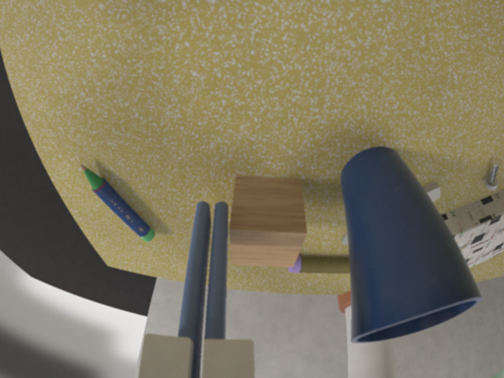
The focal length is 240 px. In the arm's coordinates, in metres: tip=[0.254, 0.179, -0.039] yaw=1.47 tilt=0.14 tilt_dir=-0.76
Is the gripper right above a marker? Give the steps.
Marker: at (118, 205)
Spot straight below the gripper: (219, 180)
Gap right in the picture ≈ -0.084 m
Gap up in the picture ≈ -0.025 m
Picture right, in the arm's axes = (cos(yaw), sin(yaw)) = (cos(1.47), sin(1.47)) = (0.101, 0.995)
Picture up, in the arm's axes = (-sin(yaw), cos(yaw)) = (-0.995, 0.101)
Move = gap right × picture right + gap up × picture up = -0.084 × (0.101, 0.995) + (-0.025) × (-0.995, 0.101) = (0.016, -0.086) m
New position = tip + move = (0.254, 0.179) + (0.016, -0.086) = (0.270, 0.093) m
Distance to move = √(0.016² + (-0.086)²) = 0.087 m
Lined up (within 0.02 m)? 0.087 ≥ 0.02, so no
